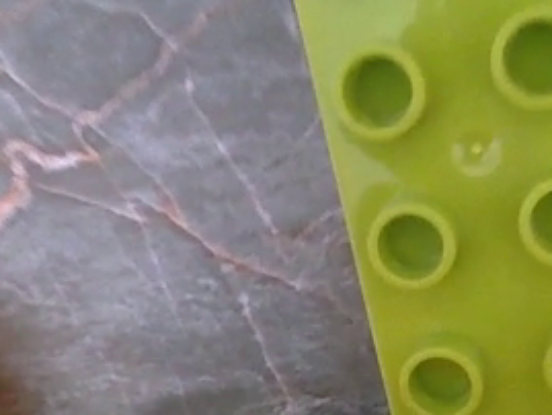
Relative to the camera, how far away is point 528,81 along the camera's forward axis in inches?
3.11

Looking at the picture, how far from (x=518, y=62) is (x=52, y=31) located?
0.218 ft

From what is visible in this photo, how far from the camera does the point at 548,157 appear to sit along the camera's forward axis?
80mm

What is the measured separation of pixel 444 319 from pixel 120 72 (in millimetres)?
57

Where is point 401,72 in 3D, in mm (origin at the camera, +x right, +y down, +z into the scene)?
(13, -14, 83)

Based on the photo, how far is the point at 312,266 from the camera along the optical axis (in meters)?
0.112

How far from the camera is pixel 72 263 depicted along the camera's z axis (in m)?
0.125

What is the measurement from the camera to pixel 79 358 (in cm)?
12.9

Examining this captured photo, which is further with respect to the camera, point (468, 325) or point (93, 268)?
point (93, 268)

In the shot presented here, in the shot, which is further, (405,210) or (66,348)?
(66,348)

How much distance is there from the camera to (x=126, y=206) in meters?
0.120

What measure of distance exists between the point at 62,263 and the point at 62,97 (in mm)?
25

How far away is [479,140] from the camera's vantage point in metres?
0.082

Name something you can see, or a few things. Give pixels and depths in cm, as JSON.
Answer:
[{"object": "lime green plate", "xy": [481, 122], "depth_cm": 8.1}]

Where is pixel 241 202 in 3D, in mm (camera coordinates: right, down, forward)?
(-5, -1, 114)

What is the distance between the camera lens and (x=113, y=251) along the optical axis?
0.402 feet

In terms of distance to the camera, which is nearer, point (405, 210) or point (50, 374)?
point (405, 210)
